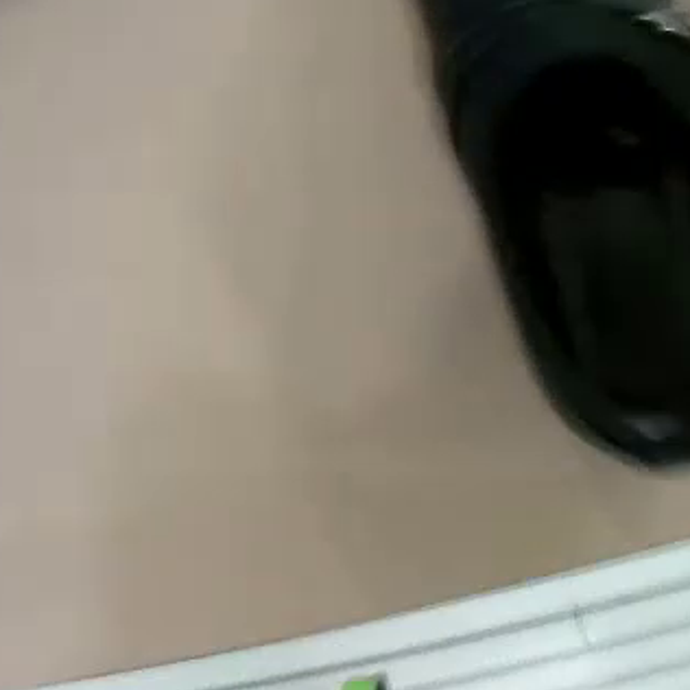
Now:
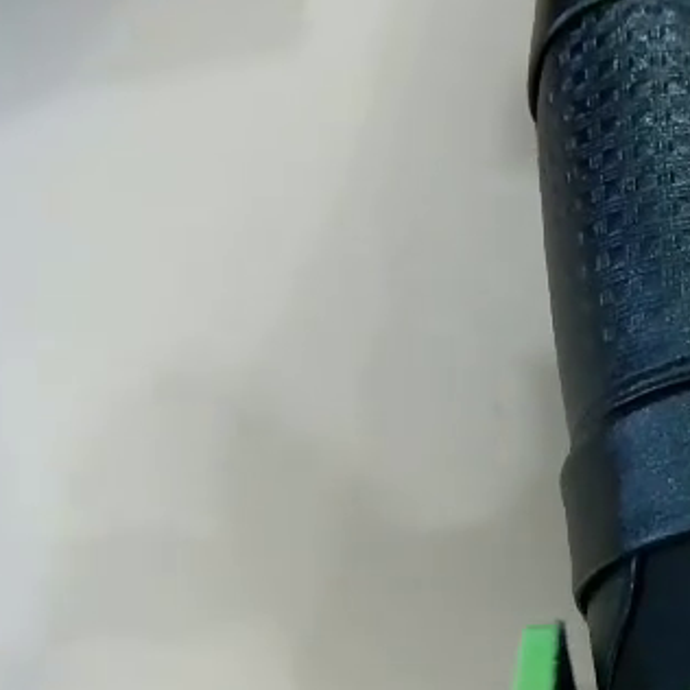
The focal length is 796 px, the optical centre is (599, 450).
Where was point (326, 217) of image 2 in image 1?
[269, 9]
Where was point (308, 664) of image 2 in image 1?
[287, 354]
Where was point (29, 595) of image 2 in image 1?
[55, 367]
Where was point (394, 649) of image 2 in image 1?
[352, 322]
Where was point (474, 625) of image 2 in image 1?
[410, 287]
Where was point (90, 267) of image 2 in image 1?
[98, 84]
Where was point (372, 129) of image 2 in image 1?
out of view
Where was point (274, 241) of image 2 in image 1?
[234, 33]
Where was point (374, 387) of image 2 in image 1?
[315, 116]
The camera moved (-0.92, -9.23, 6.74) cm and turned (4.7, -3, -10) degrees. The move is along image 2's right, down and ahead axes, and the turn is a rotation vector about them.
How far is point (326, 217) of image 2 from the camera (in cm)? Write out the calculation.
In image 1: (269, 9)
Lens distortion: too large to triangulate
Estimated depth ≈ 17.8 cm
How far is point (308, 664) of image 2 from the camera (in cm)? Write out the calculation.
In image 1: (287, 354)
Lens distortion: too large to triangulate
Estimated depth ≈ 21.5 cm
